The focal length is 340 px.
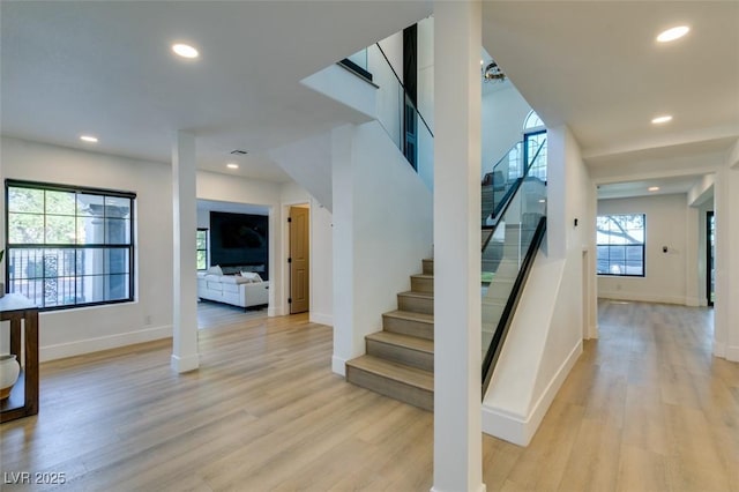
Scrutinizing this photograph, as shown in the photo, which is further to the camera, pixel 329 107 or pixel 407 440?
pixel 329 107

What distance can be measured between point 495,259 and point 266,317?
492 centimetres

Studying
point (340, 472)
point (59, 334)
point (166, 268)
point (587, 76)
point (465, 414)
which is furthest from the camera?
point (166, 268)

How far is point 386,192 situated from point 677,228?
7964 millimetres

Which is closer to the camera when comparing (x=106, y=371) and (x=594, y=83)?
(x=594, y=83)

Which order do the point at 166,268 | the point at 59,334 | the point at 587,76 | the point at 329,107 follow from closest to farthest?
the point at 587,76 < the point at 329,107 < the point at 59,334 < the point at 166,268

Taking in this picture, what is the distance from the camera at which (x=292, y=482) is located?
76.0 inches

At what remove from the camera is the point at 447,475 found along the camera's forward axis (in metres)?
1.69

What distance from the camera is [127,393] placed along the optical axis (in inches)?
123

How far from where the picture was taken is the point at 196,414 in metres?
2.73

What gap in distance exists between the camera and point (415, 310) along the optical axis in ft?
12.8

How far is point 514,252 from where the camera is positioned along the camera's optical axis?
3273 millimetres

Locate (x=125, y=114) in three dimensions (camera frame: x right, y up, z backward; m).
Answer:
(-2.31, 1.24, -3.20)

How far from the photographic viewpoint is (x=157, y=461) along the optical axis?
2.14 metres

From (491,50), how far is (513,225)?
1.68m

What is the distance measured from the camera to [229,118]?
330 centimetres

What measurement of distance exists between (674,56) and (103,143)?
5.56 metres

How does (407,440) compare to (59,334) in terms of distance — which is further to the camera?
(59,334)

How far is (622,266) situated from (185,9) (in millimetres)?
10213

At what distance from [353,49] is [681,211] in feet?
30.1

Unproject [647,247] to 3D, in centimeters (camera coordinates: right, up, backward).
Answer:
(676, -4, -821)

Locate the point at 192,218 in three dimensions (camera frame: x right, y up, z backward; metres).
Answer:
(-1.92, 0.29, -3.65)

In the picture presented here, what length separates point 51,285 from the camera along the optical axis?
4.19 m
